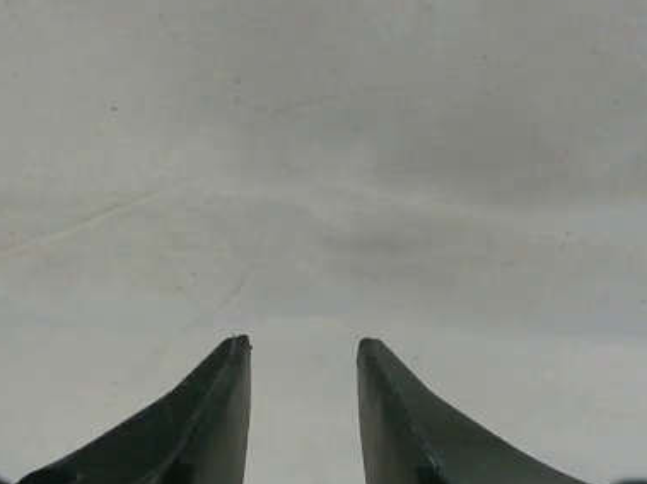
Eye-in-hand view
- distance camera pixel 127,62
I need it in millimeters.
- Close to 169 millimeters.
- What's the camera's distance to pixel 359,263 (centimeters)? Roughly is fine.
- That's 20 centimeters.
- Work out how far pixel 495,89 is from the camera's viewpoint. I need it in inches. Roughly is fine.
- Depth: 6 inches.
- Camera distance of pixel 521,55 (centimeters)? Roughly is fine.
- Its depth is about 15 centimeters.
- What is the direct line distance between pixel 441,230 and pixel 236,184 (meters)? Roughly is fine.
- Approximately 0.06 meters.
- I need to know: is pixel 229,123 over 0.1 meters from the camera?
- Yes
